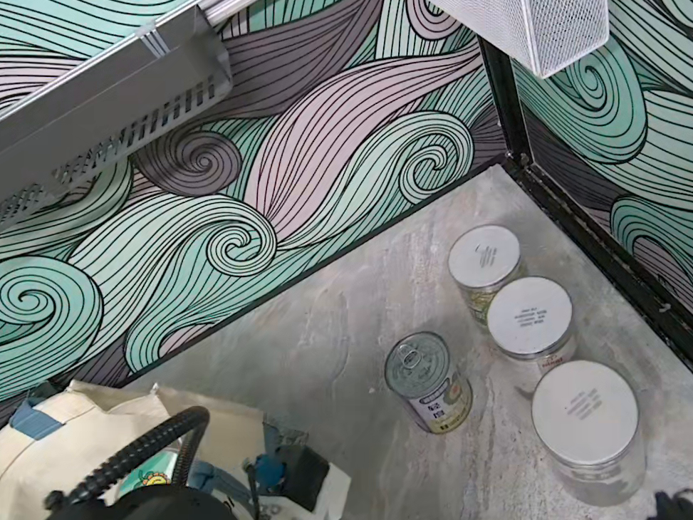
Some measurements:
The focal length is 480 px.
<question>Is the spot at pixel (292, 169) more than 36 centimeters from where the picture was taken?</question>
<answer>Yes.</answer>
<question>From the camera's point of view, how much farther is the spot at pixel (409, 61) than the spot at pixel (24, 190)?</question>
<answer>About 13.8 centimeters.</answer>
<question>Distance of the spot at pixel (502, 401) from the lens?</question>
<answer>About 52.5 centimeters.</answer>
